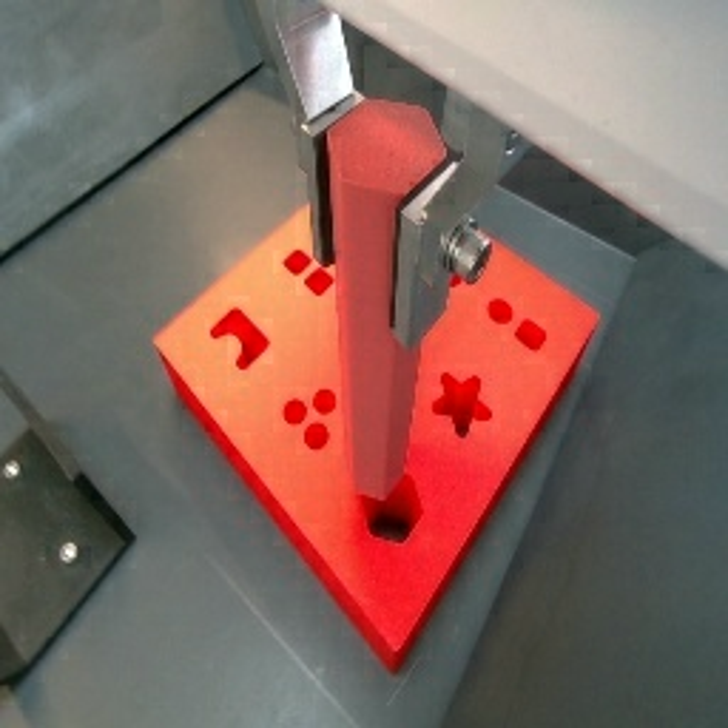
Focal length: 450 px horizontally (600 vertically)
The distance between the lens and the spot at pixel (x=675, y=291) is 34 cm.
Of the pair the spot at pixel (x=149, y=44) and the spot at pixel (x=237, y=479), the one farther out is the spot at pixel (x=149, y=44).
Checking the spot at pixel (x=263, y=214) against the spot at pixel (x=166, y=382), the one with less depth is the spot at pixel (x=166, y=382).
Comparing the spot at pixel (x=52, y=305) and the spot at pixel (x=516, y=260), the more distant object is the spot at pixel (x=52, y=305).
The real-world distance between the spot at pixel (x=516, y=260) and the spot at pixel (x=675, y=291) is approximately 12 cm.
